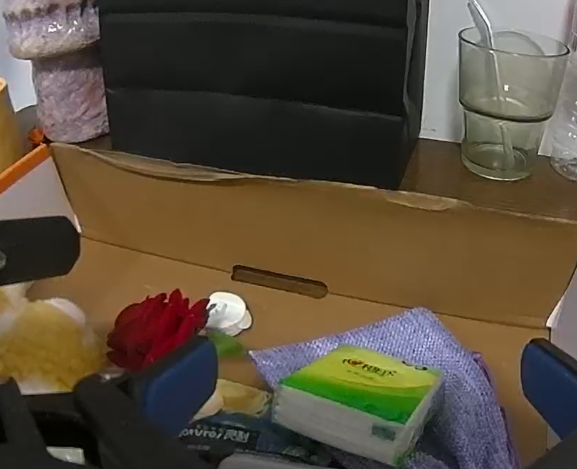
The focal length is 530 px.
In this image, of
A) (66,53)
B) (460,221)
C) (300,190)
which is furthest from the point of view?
(66,53)

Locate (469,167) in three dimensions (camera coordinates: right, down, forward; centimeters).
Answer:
(14.5, -5.4, 40.8)

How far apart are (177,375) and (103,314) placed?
203mm

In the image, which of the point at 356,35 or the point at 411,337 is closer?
the point at 411,337

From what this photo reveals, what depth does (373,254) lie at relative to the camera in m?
0.27

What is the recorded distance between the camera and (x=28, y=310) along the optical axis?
8.38 inches

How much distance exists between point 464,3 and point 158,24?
0.813 feet

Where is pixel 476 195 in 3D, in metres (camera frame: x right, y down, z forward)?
(0.143, -0.029, 0.385)

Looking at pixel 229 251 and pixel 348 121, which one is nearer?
pixel 229 251

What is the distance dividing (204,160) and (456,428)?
30.2 cm

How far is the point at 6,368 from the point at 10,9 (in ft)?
1.17

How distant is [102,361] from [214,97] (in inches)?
9.32

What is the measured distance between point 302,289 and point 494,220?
0.379 feet

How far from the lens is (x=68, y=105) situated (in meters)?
0.47

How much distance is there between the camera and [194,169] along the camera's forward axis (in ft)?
0.94

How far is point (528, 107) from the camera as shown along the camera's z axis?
1.157 feet

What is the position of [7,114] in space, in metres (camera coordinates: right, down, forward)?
(-0.267, -0.107, 0.439)

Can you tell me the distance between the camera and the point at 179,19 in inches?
14.56

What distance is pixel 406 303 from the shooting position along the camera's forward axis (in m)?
0.28

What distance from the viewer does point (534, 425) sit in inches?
8.35

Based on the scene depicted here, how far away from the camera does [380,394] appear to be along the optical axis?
7.04 inches

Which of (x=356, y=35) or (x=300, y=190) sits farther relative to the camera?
(x=356, y=35)

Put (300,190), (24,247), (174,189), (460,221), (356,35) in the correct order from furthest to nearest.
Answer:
(356,35), (174,189), (300,190), (460,221), (24,247)
